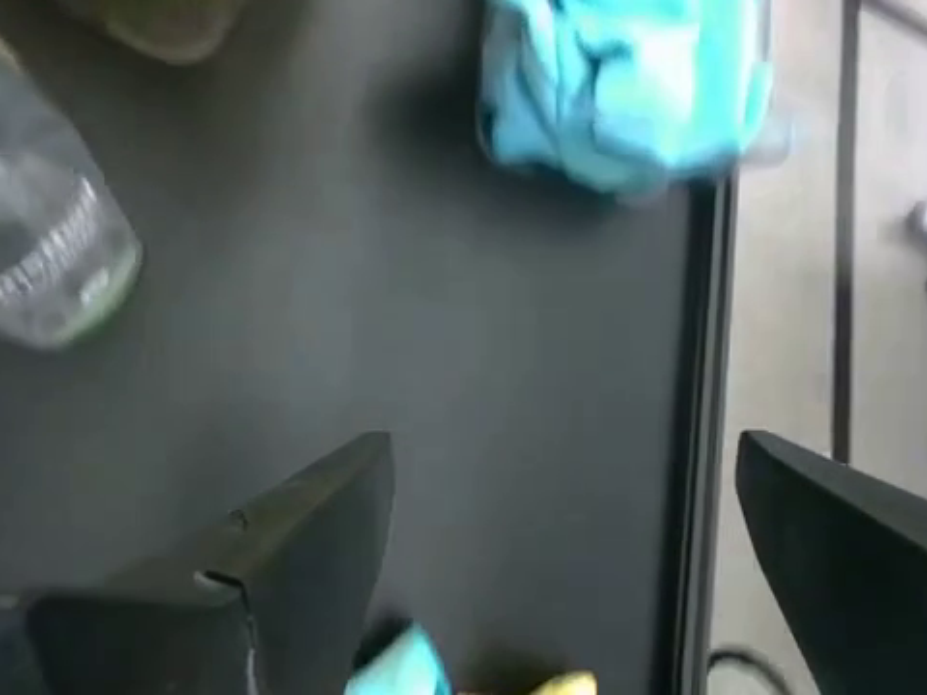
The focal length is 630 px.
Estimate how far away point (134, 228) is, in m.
0.312
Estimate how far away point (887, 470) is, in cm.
164.6
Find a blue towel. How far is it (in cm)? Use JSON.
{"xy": [624, 80], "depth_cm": 31.1}
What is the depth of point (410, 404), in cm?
35.6
